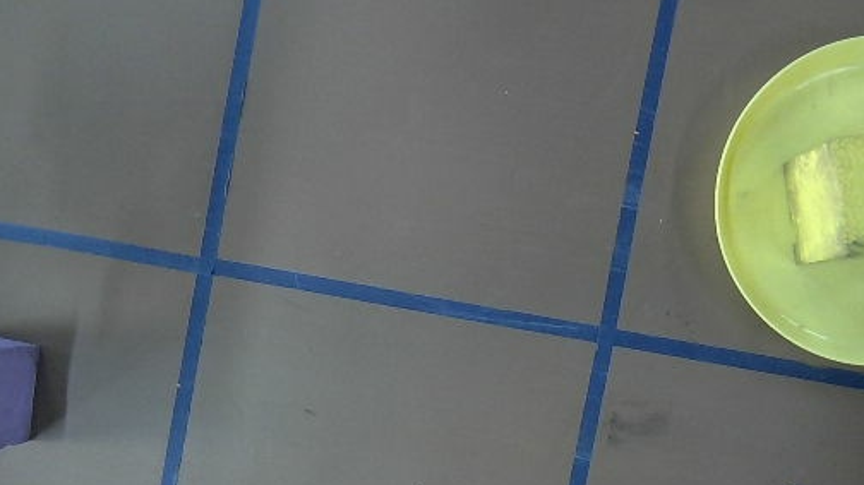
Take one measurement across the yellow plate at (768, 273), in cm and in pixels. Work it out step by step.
Real size ~ 18.4 cm
Edges: (844, 40), (844, 364)
Size in the image = 364 - 40 = 324 px
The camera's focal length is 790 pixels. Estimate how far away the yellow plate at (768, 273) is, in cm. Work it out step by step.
Distance from the camera = focal length * real size / size in the image = 790 * 18.4 / 324 = 44.9 cm
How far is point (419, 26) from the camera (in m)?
0.47
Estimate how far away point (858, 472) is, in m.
0.47
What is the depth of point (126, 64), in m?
0.48
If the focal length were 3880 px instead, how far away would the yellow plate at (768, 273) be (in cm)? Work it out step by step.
Distance from the camera = focal length * real size / size in the image = 3880 * 18.4 / 324 = 220.3 cm
